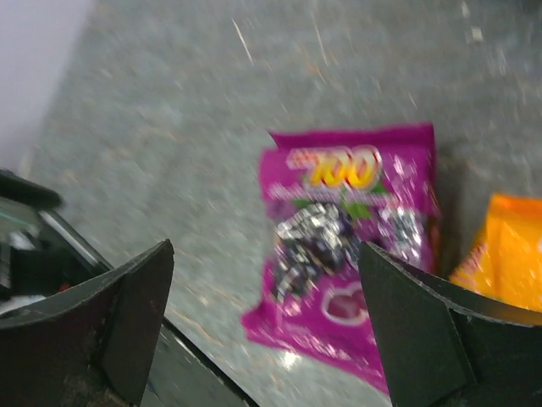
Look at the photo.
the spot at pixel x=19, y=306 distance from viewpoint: 39.1cm
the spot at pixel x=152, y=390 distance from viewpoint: 34.4cm
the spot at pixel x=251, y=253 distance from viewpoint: 31.8cm
